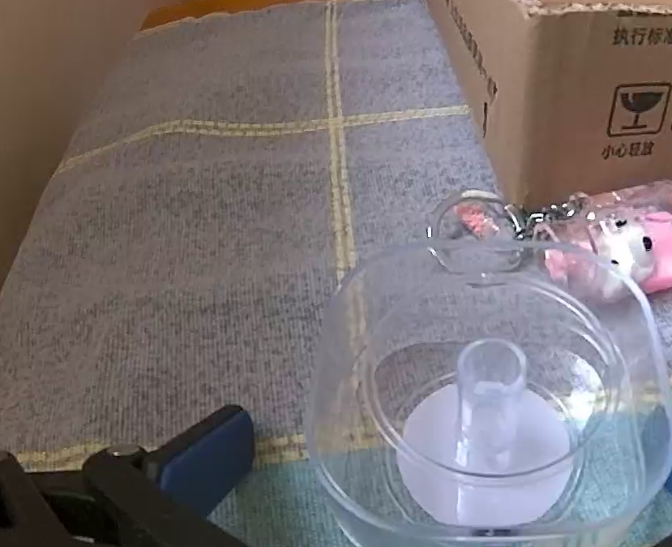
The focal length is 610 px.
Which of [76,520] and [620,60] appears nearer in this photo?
[76,520]

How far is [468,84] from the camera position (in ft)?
0.760

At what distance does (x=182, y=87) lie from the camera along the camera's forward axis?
11.34 inches

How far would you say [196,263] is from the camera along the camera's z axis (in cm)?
19.9

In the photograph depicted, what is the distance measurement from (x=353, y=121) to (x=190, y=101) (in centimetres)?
8.4

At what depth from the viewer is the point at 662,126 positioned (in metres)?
0.166

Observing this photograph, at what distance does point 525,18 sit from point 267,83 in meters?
0.163

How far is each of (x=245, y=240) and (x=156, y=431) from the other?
0.245ft

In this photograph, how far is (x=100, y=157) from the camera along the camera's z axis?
9.95 inches

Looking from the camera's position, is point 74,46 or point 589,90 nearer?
point 589,90

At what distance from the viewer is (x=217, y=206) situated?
219 mm

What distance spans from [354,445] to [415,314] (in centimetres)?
3.7

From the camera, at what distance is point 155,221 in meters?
0.216

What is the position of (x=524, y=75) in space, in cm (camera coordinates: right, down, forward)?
(5.1, -5.5, 15.6)

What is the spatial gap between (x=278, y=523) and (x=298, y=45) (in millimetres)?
251

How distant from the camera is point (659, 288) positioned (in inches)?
6.28

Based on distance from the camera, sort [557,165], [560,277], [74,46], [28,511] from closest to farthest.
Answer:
[28,511]
[560,277]
[557,165]
[74,46]

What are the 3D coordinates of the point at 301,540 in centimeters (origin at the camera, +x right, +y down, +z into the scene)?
(-1.0, 6.1, 13.1)

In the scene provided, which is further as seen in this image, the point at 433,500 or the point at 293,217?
the point at 293,217

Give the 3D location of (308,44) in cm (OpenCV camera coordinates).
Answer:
(-1.8, -12.2, 30.9)

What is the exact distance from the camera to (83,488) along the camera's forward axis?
9.0 cm

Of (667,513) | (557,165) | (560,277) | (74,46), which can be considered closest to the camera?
(667,513)

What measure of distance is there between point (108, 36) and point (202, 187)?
12.67 inches
